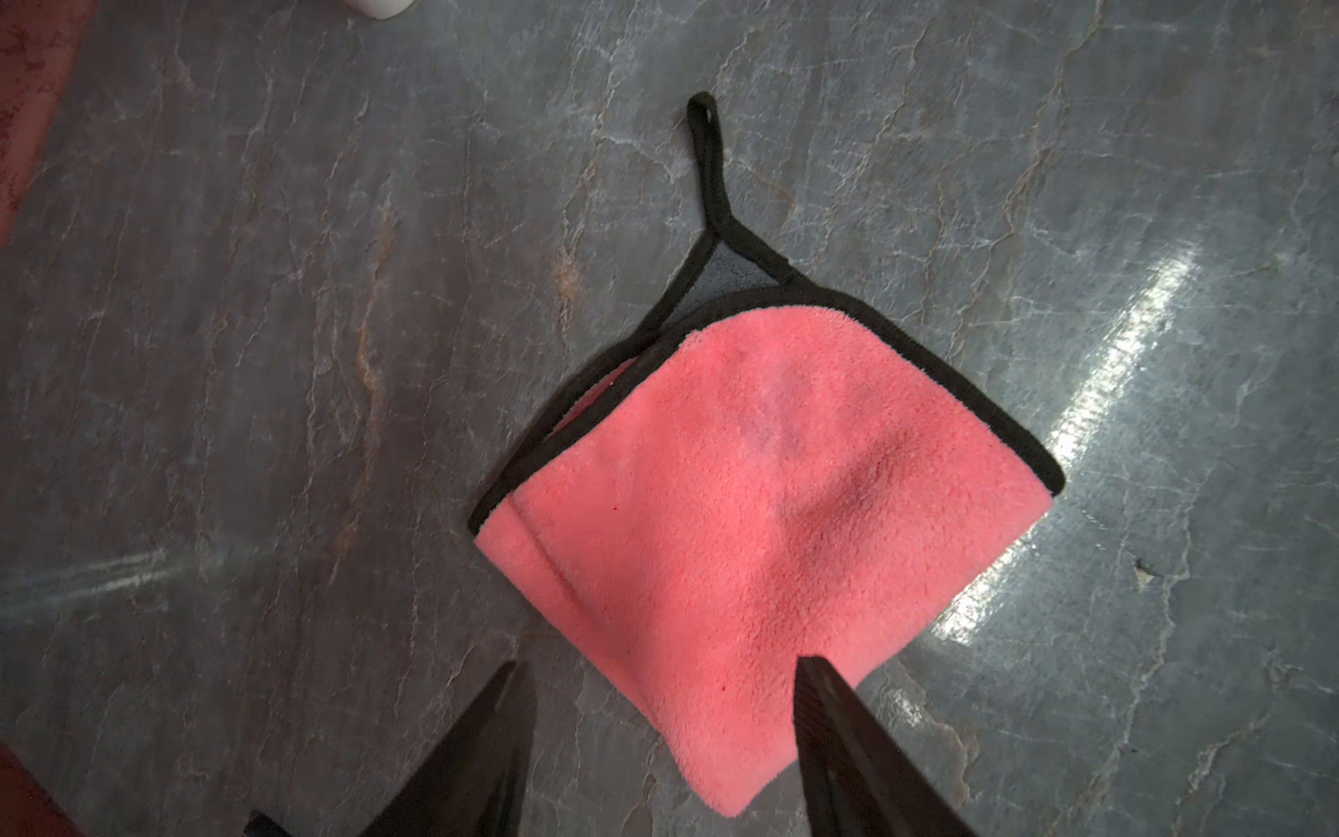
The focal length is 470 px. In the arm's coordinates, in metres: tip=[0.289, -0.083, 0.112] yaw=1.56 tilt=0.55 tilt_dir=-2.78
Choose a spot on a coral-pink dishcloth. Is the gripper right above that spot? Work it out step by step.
Coral-pink dishcloth: pixel (761, 521)
Going straight down, the gripper lands at: (714, 565)
Gap right in the picture ≈ 0.018 m
Gap up in the picture ≈ 0.015 m
Picture right, in the arm's axes = (cos(yaw), sin(yaw)) = (cos(1.56), sin(1.56)) = (0.011, 1.000)
Picture up, in the arm's axes = (-sin(yaw), cos(yaw)) = (-1.000, 0.011)
Move = gap right × picture right + gap up × picture up = 0.018 × (0.011, 1.000) + 0.015 × (-1.000, 0.011) = (-0.015, 0.018) m
Target = tip + move = (0.289, -0.083) + (-0.015, 0.018) = (0.274, -0.065) m
Distance to move = √((-0.015)² + 0.018²) = 0.023 m
Lined up (within 0.02 m)? 0.023 ≥ 0.02, so no
